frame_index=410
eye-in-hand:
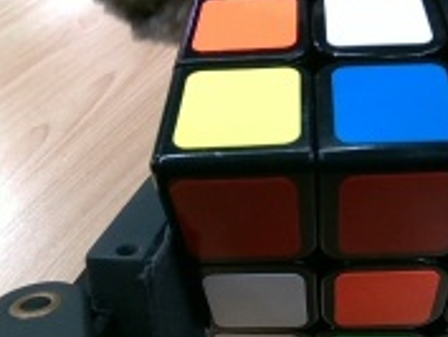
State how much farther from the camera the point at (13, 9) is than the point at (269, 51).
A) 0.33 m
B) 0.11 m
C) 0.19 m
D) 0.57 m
A

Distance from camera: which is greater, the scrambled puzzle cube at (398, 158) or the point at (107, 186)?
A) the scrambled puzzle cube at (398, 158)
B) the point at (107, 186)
B

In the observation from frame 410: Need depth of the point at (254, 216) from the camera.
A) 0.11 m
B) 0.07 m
B

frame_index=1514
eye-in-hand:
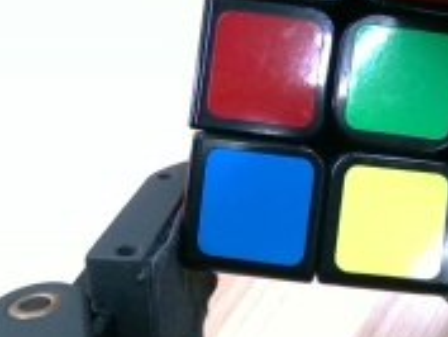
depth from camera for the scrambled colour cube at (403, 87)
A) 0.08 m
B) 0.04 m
A

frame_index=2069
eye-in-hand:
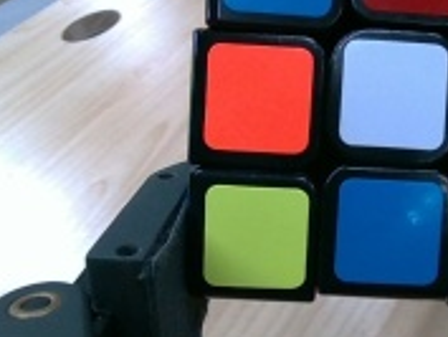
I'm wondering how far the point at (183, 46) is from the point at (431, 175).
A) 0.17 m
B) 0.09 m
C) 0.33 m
C

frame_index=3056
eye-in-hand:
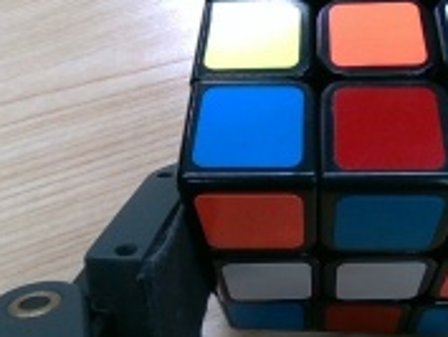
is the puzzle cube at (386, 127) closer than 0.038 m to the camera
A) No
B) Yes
A

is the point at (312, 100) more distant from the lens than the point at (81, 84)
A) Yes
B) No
B

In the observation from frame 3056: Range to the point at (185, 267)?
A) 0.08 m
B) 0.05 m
A

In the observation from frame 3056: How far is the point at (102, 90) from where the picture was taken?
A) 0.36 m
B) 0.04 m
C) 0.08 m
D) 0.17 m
D

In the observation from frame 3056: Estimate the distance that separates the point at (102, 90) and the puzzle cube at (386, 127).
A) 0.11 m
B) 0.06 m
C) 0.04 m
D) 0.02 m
A

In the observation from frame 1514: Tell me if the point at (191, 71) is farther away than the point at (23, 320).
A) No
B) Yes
B

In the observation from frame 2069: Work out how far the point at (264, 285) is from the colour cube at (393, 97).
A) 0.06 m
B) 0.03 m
B

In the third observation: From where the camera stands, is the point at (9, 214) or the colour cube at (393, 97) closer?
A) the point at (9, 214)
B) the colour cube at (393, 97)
B

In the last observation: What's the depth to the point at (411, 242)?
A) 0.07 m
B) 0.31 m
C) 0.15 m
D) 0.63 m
A

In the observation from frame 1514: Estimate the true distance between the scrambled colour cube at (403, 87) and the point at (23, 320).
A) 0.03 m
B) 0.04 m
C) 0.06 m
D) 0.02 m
C

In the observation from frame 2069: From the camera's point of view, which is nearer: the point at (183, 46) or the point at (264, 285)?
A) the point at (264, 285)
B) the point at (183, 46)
A

